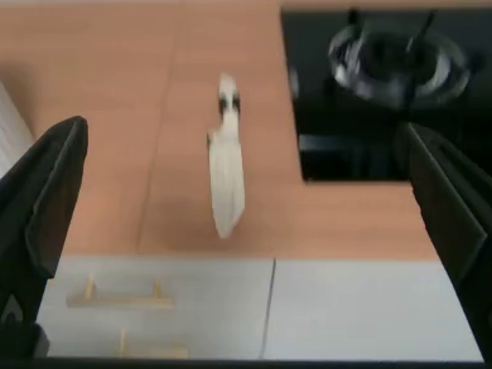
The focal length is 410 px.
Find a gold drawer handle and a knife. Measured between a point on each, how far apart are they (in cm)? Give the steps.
Gold drawer handle: pixel (85, 299), depth: about 58.5 cm
Knife: pixel (222, 137), depth: about 55.9 cm
Gap across the image: about 30.1 cm
Depth gap = 58.5 - 55.9 = 2.6 cm
Total distance = sqrt(gap across the image^2 + depth gap^2) = sqrt(30.1^2 + 2.6^2) = 30.2 cm
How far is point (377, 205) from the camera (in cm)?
50.0
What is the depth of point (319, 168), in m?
0.54
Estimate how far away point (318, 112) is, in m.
0.60
